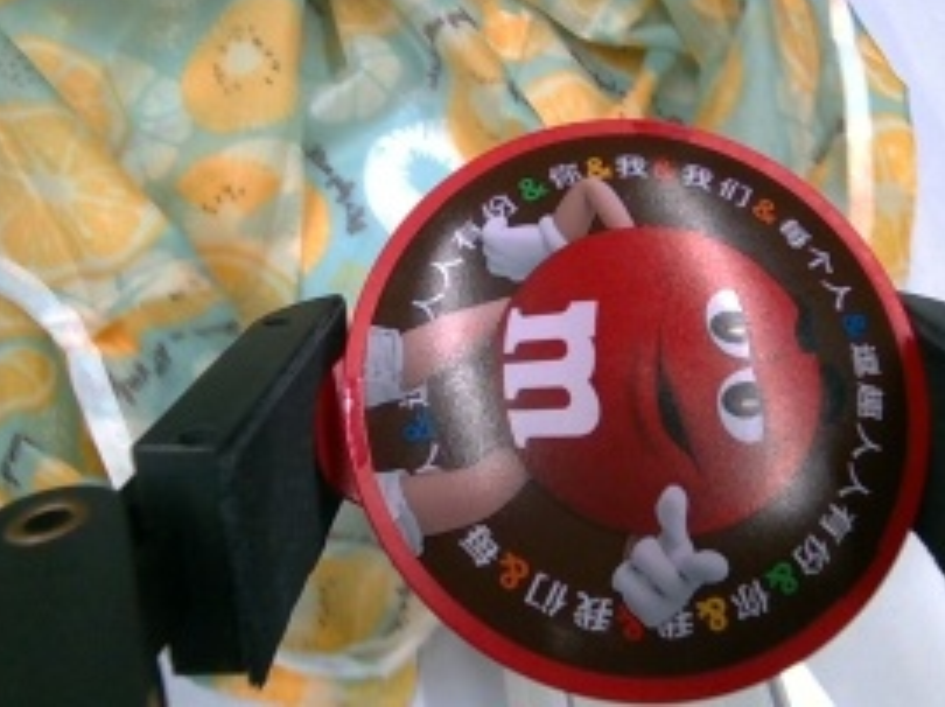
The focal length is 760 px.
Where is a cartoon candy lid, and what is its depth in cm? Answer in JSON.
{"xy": [635, 400], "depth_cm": 8.1}
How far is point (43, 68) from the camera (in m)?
0.22
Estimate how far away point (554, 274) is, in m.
0.08
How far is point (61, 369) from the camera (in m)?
0.18
